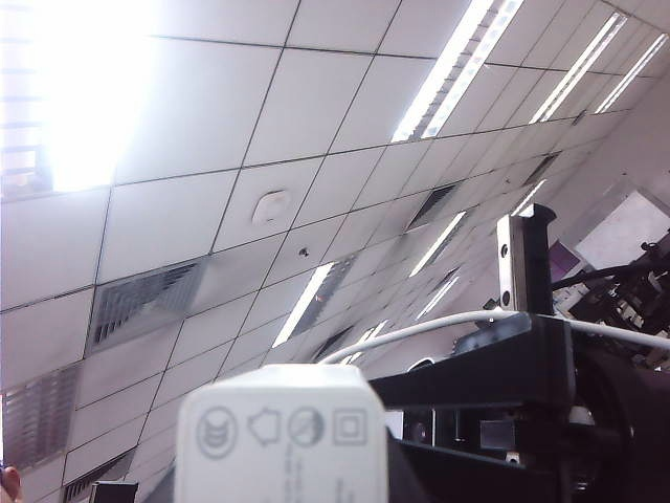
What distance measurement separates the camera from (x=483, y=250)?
7102mm

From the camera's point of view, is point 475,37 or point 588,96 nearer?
point 475,37

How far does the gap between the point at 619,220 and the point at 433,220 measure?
12.129ft

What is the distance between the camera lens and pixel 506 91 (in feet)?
11.77

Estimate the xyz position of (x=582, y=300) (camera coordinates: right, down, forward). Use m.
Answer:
(2.980, 0.620, 5.910)

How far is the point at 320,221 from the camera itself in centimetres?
314.8

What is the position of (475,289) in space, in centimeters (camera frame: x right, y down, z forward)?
(218.1, 64.4, 772.5)

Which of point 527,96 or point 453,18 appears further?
point 527,96

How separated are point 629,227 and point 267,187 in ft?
20.22

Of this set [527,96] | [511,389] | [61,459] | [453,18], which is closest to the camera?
[511,389]

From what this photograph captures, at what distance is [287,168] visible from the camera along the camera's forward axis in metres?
2.44

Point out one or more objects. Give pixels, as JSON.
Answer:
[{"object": "Type-C charging cable", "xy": [419, 328]}]

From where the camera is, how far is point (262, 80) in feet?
6.18

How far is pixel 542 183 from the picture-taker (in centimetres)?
656.5

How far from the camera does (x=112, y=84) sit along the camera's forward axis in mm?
1487

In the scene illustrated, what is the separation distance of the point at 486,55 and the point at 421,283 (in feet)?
12.02

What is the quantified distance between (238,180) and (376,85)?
85.7 cm

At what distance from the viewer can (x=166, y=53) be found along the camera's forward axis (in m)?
1.53
